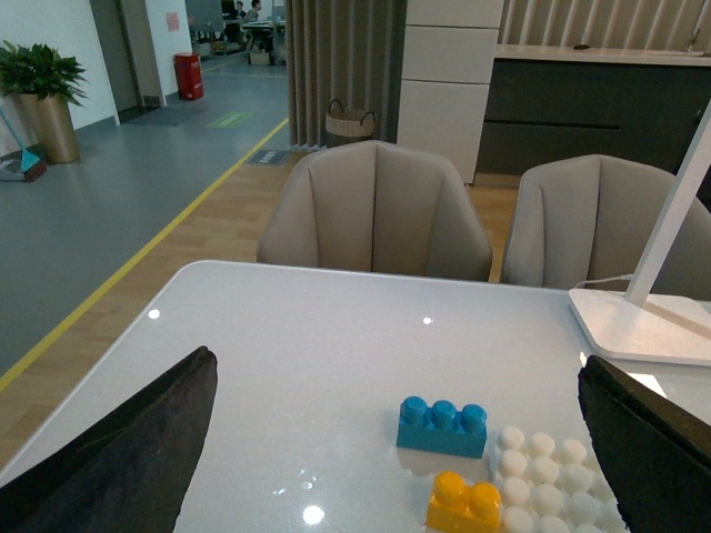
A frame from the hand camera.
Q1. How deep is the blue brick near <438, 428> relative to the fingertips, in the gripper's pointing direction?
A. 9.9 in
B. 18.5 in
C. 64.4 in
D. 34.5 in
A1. A

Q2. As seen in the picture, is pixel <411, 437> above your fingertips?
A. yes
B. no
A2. B

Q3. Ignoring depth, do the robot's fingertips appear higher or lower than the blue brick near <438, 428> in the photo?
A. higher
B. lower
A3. A

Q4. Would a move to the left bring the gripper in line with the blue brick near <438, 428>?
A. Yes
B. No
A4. B

